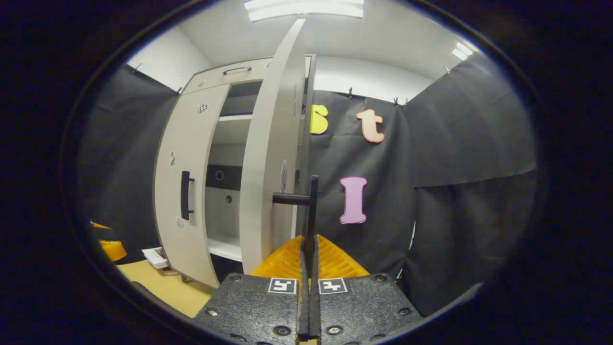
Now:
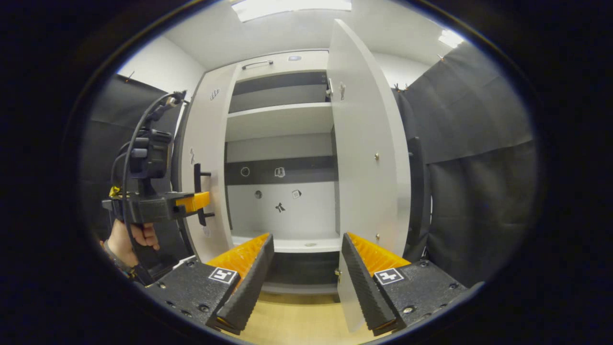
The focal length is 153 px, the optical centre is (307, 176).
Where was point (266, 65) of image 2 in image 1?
[244, 72]
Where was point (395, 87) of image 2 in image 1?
[395, 102]
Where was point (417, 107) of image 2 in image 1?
[414, 124]
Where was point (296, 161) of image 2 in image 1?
hidden
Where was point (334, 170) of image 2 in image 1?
[303, 185]
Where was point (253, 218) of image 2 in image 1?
[223, 223]
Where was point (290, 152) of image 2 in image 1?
hidden
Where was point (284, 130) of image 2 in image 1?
hidden
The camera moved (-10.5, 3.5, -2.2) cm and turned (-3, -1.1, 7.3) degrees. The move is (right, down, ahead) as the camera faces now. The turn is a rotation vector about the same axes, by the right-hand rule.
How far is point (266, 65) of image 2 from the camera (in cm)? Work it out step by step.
Same point in image 1: (244, 72)
Lens distortion: too large to triangulate
Depth by eye ~ 35.9 cm
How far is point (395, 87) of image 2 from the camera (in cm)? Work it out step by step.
Same point in image 1: (395, 102)
Lens distortion: too large to triangulate
Depth by eye ~ 85.5 cm
